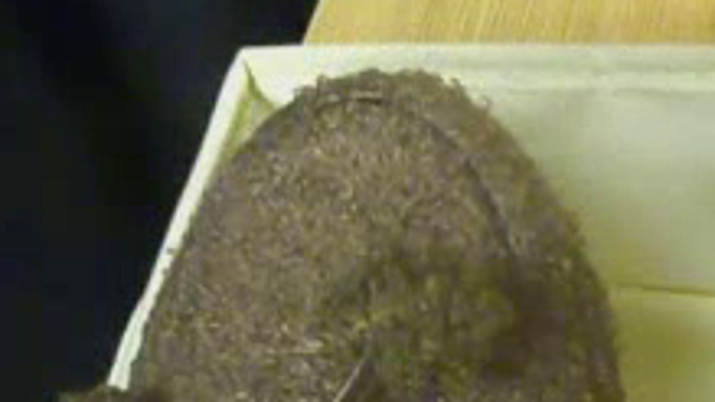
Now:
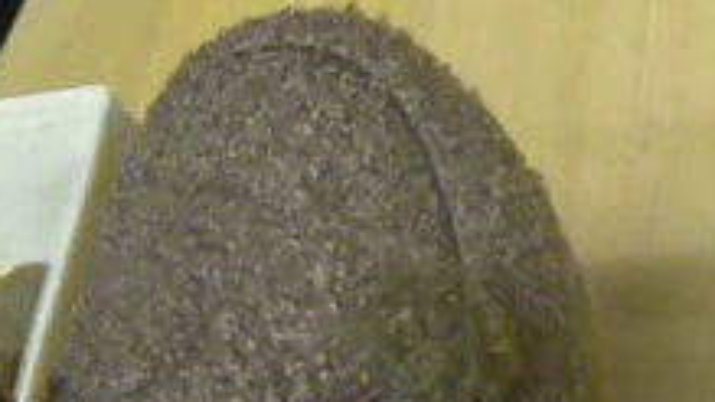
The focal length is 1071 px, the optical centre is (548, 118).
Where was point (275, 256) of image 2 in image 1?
moved
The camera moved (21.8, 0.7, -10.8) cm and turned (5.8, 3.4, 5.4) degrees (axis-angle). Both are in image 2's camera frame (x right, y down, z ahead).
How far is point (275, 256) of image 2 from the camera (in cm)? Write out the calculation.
Same point in image 1: it moved, so can't triangulate
Depth by eye ≈ 14.5 cm
